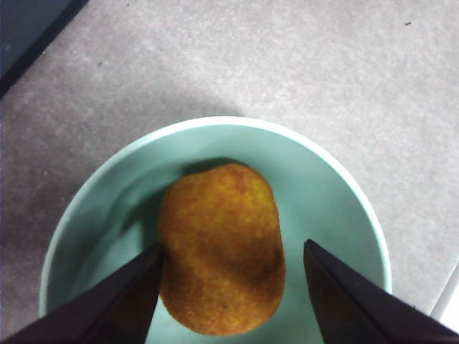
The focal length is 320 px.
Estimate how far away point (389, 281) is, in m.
0.122
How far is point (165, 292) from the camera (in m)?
0.127
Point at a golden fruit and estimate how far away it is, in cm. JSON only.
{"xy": [220, 246], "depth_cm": 11.8}
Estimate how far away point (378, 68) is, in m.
0.194
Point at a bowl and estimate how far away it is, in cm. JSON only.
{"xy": [343, 208], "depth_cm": 13.2}
